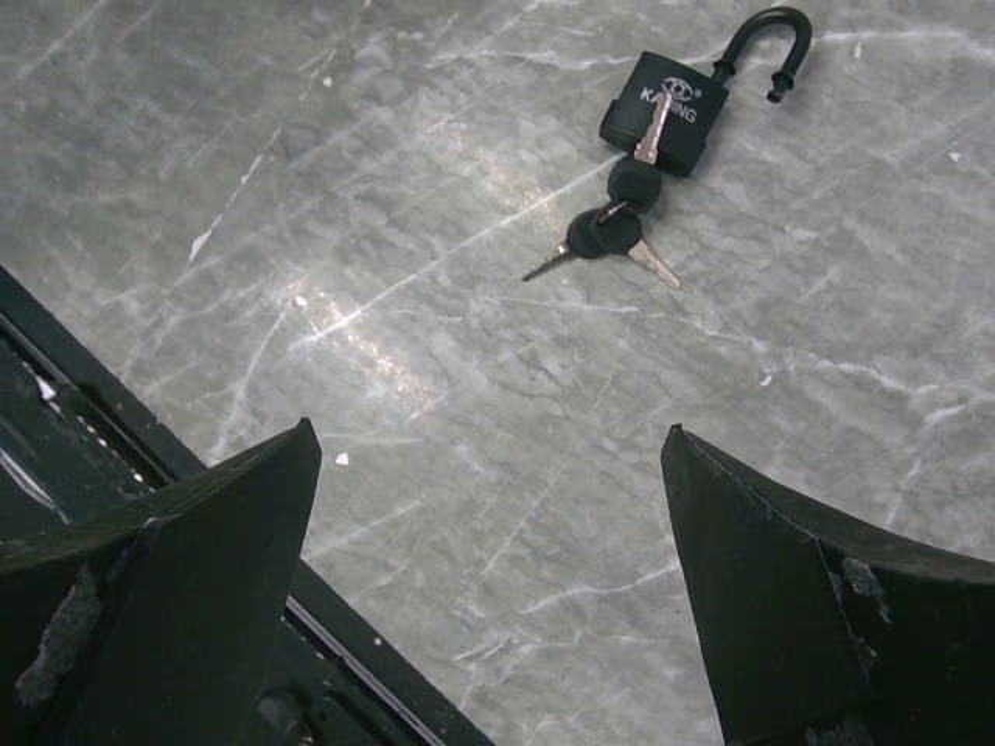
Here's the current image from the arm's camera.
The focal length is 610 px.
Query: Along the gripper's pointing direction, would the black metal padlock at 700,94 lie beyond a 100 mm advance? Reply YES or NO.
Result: YES
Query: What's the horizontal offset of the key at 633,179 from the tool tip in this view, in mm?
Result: Right 70 mm
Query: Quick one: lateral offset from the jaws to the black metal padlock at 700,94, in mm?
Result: Right 105 mm
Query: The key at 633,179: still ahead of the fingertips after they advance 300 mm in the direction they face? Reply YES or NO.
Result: NO
